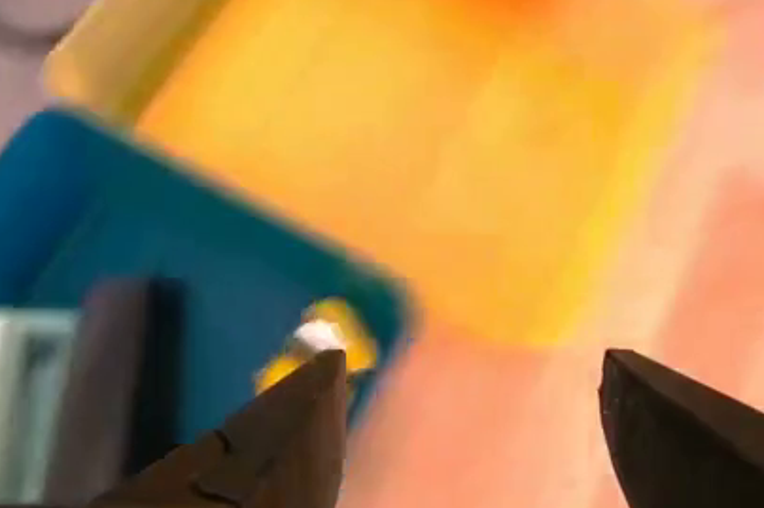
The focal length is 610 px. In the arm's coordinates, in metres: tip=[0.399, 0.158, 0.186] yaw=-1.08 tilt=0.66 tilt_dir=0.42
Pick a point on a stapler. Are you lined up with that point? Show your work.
Stapler: at (19, 395)
Going straight down, the gripper lands at: (413, 424)
Offset right in the picture ≈ -0.166 m
Offset up in the picture ≈ 0.010 m
Picture right, in the arm's axes = (cos(yaw), sin(yaw)) = (cos(-1.08), sin(-1.08)) = (0.471, -0.882)
Picture up, in the arm's axes = (-sin(yaw), cos(yaw)) = (0.882, 0.471)
Move = offset right · picture right + offset up · picture up = -0.166 · (0.471, -0.882) + 0.010 · (0.882, 0.471) = (-0.069, 0.151) m
Goal = tip + move = (0.399, 0.158) + (-0.069, 0.151) = (0.330, 0.309) m
Distance to move = √((-0.069)² + 0.151²) = 0.166 m
Lined up (within 0.02 m)? 0.166 ≥ 0.02, so no
